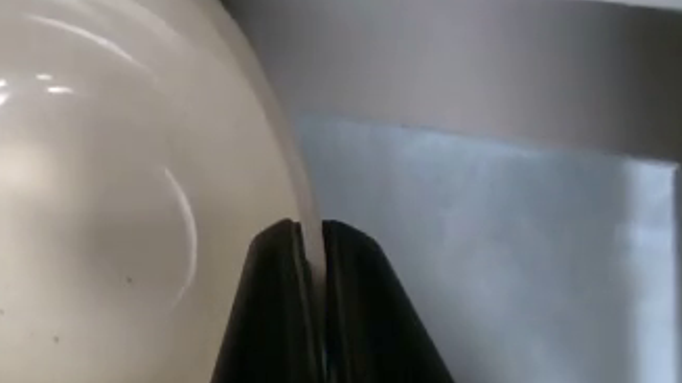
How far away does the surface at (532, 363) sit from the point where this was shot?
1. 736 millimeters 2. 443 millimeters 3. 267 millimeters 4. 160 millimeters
1. 736 millimeters
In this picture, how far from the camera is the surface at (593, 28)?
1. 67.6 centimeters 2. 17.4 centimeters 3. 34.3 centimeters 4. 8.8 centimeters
1. 67.6 centimeters
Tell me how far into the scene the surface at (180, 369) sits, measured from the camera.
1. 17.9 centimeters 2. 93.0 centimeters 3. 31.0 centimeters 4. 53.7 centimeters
1. 17.9 centimeters
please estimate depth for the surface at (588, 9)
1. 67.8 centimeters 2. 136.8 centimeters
1. 67.8 centimeters
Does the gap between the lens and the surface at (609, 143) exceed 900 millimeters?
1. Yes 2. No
2. No
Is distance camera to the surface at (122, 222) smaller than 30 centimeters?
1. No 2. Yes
2. Yes
